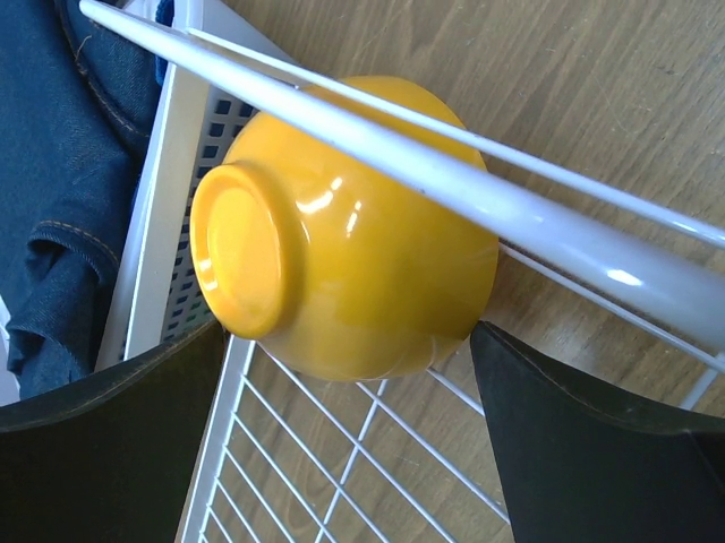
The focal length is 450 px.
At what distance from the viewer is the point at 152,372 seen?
10.0 centimetres

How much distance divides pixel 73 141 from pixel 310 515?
0.835 ft

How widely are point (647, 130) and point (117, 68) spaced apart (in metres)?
0.232

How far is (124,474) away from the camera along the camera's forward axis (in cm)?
8.8

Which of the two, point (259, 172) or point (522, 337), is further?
point (522, 337)

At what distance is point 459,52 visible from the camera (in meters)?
0.198

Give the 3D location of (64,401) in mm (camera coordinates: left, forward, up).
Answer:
(57, 83, -23)

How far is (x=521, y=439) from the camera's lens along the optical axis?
102 mm

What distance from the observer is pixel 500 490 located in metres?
0.198

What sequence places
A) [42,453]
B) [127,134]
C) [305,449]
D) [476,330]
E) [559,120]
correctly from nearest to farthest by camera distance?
[42,453] → [476,330] → [559,120] → [127,134] → [305,449]

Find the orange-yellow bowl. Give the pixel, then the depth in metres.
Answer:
(363,238), 0.117 metres

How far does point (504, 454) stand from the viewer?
114 mm

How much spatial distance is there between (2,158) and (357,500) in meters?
0.314

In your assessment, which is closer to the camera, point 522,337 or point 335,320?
point 335,320

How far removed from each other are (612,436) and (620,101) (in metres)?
0.139

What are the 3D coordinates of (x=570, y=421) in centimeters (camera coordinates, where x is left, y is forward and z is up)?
(-3.6, 7.8, -2.6)

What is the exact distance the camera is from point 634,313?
6.23 inches

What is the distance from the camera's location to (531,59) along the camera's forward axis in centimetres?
17.7
